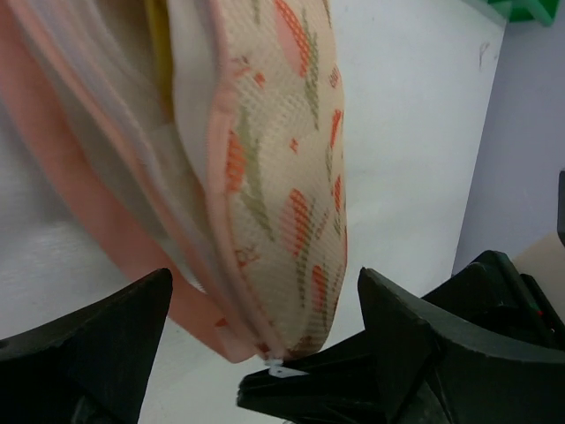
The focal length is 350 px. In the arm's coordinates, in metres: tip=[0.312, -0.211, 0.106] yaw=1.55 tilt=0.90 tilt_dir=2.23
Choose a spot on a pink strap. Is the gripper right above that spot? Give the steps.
Pink strap: pixel (36, 112)
Spot straight below the gripper: (164, 217)
Offset right in the picture ≈ -0.056 m
Offset up in the picture ≈ 0.065 m
Picture right, in the arm's axes = (cos(yaw), sin(yaw)) = (cos(1.55), sin(1.55)) = (0.021, 1.000)
Picture up, in the arm's axes = (-sin(yaw), cos(yaw)) = (-1.000, 0.021)
Move = offset right · picture right + offset up · picture up = -0.056 · (0.021, 1.000) + 0.065 · (-1.000, 0.021) = (-0.066, -0.055) m
Goal = tip + move = (0.312, -0.211) + (-0.066, -0.055) = (0.246, -0.266) m
Distance to move = √((-0.066)² + (-0.055)²) = 0.086 m
Lined up (within 0.02 m)? 0.086 ≥ 0.02, so no
